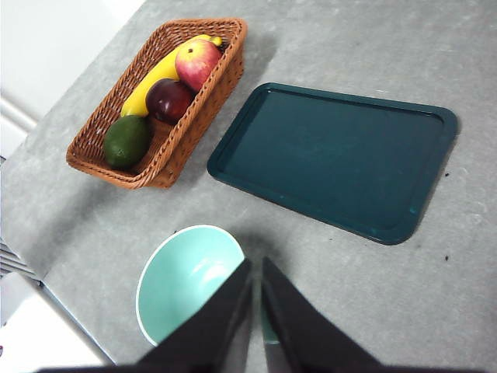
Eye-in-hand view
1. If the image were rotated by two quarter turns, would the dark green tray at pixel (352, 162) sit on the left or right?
Left
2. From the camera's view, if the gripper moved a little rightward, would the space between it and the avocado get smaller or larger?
Larger
